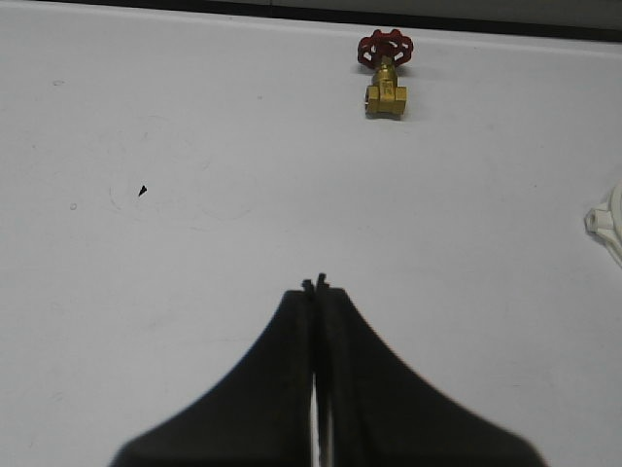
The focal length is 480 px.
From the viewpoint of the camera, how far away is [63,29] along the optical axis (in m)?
0.480

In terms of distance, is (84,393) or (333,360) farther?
(84,393)

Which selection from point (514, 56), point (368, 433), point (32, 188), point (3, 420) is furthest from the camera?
point (514, 56)

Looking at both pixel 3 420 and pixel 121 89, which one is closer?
pixel 3 420

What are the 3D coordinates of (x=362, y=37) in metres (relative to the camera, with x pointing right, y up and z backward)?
(0.052, 0.182, -0.499)

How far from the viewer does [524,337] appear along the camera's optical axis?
332mm

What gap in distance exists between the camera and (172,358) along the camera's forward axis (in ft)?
1.020

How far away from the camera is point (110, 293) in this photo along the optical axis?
1.091 feet

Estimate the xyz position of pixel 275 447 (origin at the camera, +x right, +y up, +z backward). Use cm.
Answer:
(-0.4, -2.9, -5.9)

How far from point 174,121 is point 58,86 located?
115 millimetres

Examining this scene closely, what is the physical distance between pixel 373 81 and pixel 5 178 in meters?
0.319

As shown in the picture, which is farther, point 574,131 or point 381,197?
point 574,131

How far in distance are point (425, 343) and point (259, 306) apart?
116 mm

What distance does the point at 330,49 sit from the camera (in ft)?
1.595

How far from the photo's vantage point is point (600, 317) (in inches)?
13.50

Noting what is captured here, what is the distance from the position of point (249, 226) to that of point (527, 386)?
22.2 centimetres

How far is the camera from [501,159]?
419 millimetres

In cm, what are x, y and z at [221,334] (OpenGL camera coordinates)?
(-6.1, -8.2, -32.1)

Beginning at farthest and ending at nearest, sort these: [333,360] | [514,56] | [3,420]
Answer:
[514,56] > [3,420] > [333,360]

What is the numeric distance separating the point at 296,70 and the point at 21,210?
0.876 feet

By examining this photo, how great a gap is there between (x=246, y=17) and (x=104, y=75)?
0.516 feet

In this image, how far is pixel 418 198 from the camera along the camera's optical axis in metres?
0.391

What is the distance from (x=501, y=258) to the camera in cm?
36.5
